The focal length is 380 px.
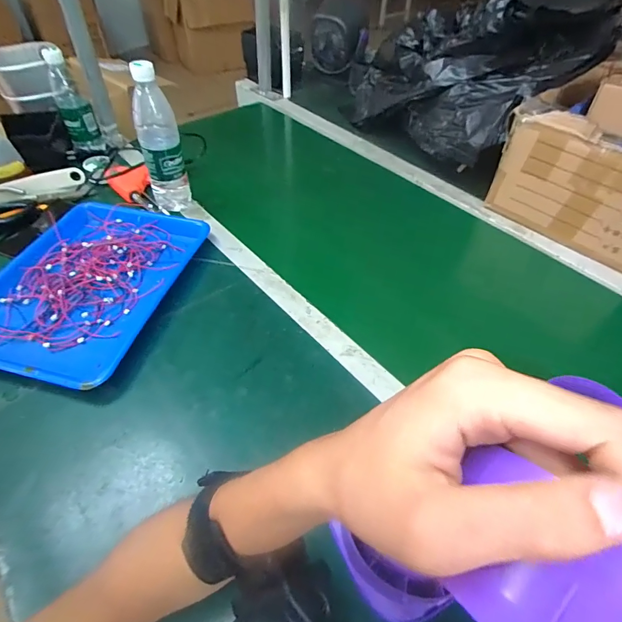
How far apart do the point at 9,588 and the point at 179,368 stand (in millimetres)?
252

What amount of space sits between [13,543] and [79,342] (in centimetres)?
23.4

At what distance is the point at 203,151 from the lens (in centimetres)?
82.8

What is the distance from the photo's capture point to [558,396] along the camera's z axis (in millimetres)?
116

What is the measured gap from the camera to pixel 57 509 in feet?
1.25

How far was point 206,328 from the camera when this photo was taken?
21.01 inches

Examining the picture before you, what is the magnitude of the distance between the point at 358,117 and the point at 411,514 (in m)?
0.97

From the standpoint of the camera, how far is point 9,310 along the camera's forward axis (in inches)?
21.80

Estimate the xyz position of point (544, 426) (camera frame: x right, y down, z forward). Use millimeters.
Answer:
(72, 36, 116)

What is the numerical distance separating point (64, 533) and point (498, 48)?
0.96m

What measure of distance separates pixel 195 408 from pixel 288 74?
0.95 m

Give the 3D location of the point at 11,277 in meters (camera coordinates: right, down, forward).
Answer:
(-0.437, -0.048, 0.563)

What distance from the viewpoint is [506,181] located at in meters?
0.69

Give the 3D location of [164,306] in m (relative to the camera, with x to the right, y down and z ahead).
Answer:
(-0.212, -0.005, 0.555)

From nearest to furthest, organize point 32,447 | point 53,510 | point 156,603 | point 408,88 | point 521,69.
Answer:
point 156,603 < point 53,510 < point 32,447 < point 521,69 < point 408,88

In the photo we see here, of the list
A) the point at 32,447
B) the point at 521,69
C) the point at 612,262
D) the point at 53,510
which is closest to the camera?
the point at 53,510

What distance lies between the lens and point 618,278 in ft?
2.01

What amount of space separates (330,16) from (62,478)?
117.4 centimetres

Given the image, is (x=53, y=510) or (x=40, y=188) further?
(x=40, y=188)

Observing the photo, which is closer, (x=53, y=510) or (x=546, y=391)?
(x=546, y=391)

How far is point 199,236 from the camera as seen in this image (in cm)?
63.0

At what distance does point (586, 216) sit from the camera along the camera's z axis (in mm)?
628
